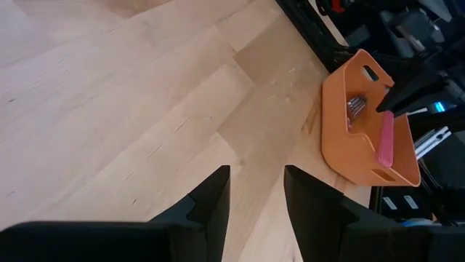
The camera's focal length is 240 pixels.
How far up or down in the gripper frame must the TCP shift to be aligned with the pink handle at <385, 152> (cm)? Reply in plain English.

The up/down move of the end effector in its own frame that lines it up with the pink handle at <385, 152> is 6.8 centimeters down.

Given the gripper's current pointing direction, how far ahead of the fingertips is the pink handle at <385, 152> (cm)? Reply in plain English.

The pink handle at <385, 152> lies ahead of the gripper tips, along the gripper axis, by 17.4 centimeters.

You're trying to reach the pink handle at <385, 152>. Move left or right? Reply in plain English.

In the photo, the pink handle at <385, 152> is found to the right of the gripper.

